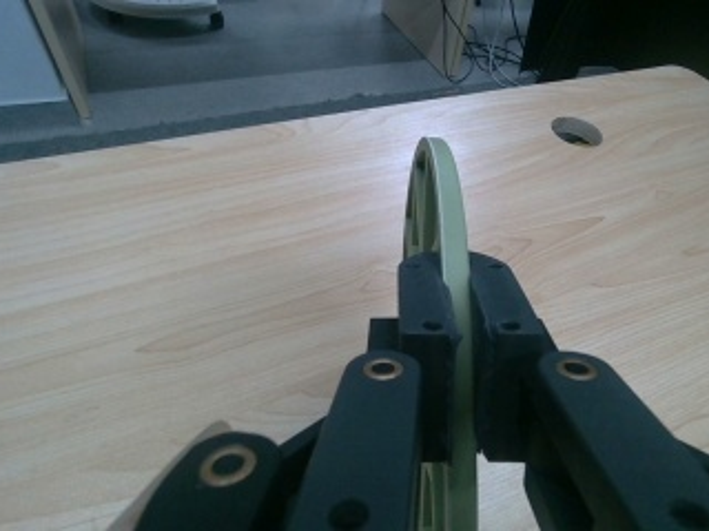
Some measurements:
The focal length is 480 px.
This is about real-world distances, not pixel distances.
(1) Tell me how far it is between the point at column 696, row 178 and the point at column 65, row 155.
Solution: Close to 20.0 inches.
(2) Does the camera see the point at column 619, row 49 at a greater distance than the point at column 43, row 27? Return a boolean.
Solution: true
(3) How far is the point at column 634, row 275 from me, looking through this camera?
Solution: 12.4 inches.
